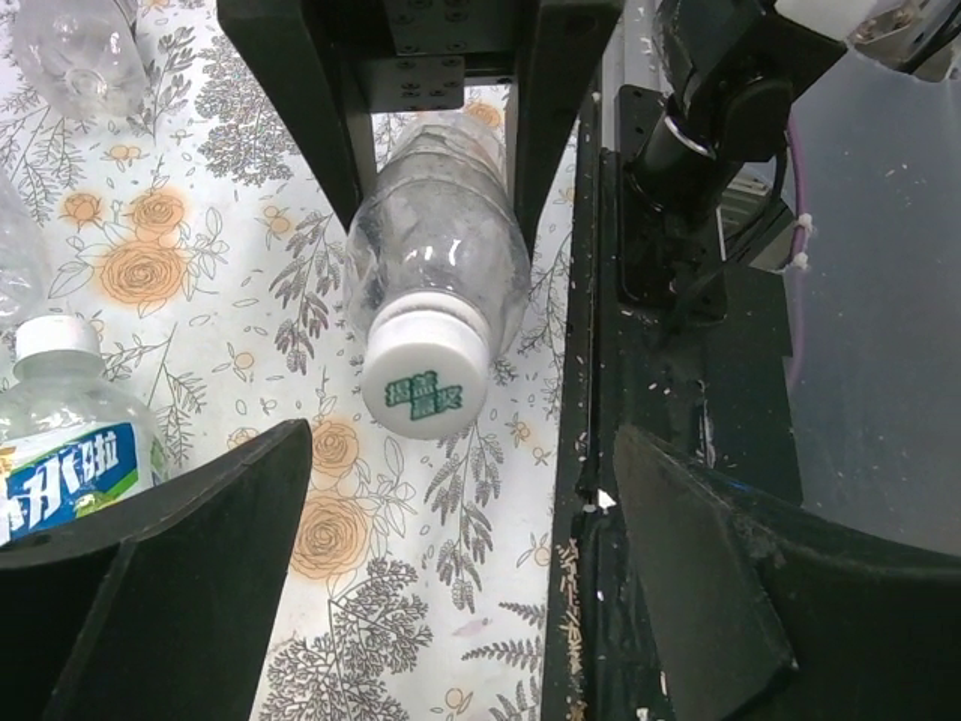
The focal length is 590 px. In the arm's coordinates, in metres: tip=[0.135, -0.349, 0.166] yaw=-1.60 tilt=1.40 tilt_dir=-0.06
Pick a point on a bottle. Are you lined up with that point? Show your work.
Bottle: pixel (439, 263)
Where the gripper would land if lowered straight down: (463, 437)
Offset right in the image ≈ -0.009 m
Offset up in the image ≈ 0.042 m
Image right, in the arm's axes = (cos(yaw), sin(yaw)) = (cos(-1.60), sin(-1.60)) = (-0.029, -1.000)
Image up, in the arm's axes = (-sin(yaw), cos(yaw)) = (1.000, -0.029)
Move = offset right * image right + offset up * image up = -0.009 * (-0.029, -1.000) + 0.042 * (1.000, -0.029) = (0.042, 0.008) m
New position = tip + move = (0.135, -0.349) + (0.042, 0.008) = (0.177, -0.341) m
Length of the move = sqrt(0.042^2 + 0.008^2) = 0.043 m
Lined up (within 0.02 m)? 0.043 >= 0.02, so no
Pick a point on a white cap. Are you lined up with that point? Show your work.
White cap: pixel (428, 349)
Where the gripper would land if lowered straight down: (463, 437)
Offset right in the image ≈ -0.012 m
Offset up in the image ≈ 0.008 m
Image right, in the arm's axes = (cos(yaw), sin(yaw)) = (cos(-1.60), sin(-1.60)) = (-0.029, -1.000)
Image up, in the arm's axes = (-sin(yaw), cos(yaw)) = (1.000, -0.029)
Move = offset right * image right + offset up * image up = -0.012 * (-0.029, -1.000) + 0.008 * (1.000, -0.029) = (0.008, 0.012) m
New position = tip + move = (0.135, -0.349) + (0.008, 0.012) = (0.143, -0.337) m
Length of the move = sqrt(0.008^2 + 0.012^2) = 0.014 m
Lined up (within 0.02 m)? 0.014 < 0.02, so yes
